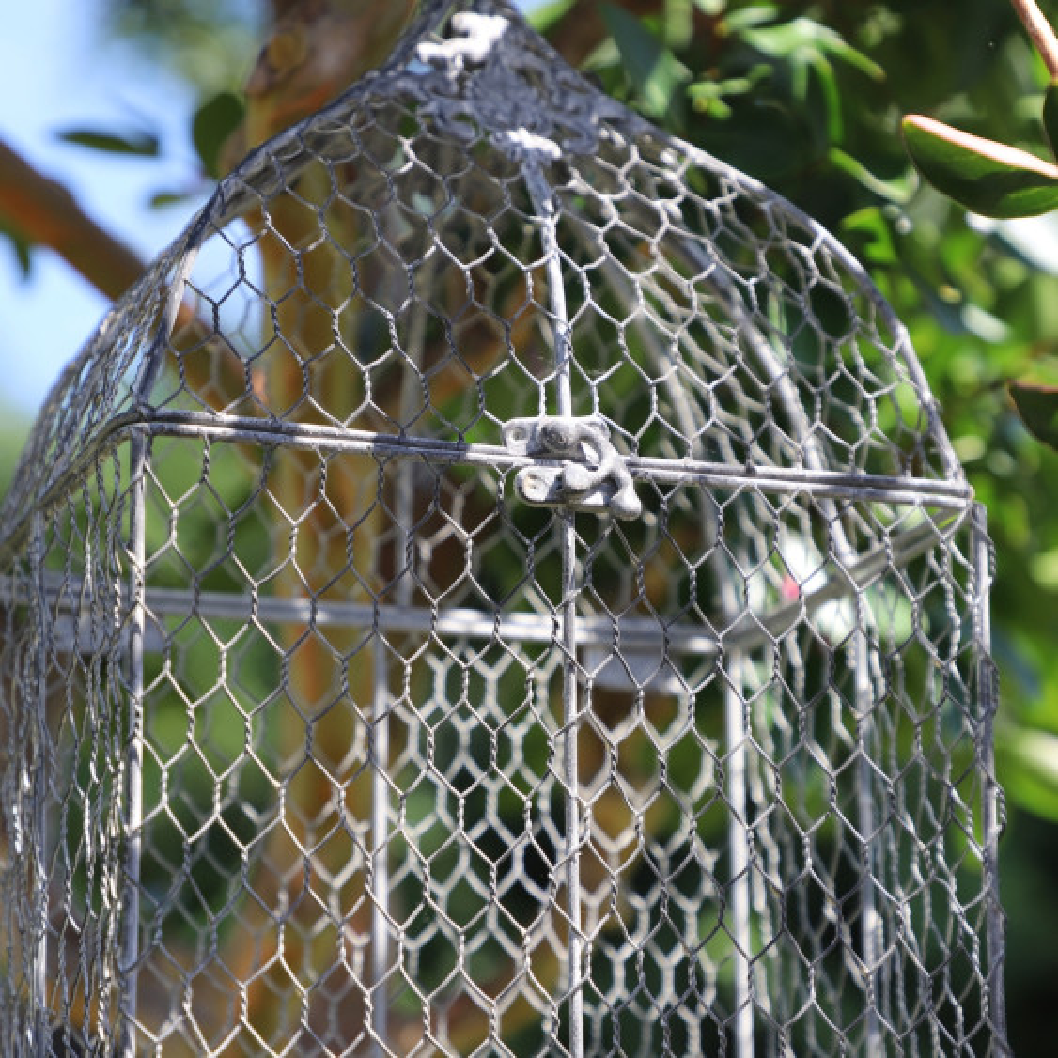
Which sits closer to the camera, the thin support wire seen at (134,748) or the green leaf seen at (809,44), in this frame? The thin support wire.
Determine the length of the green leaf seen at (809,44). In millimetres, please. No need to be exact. Approx. 52 mm.
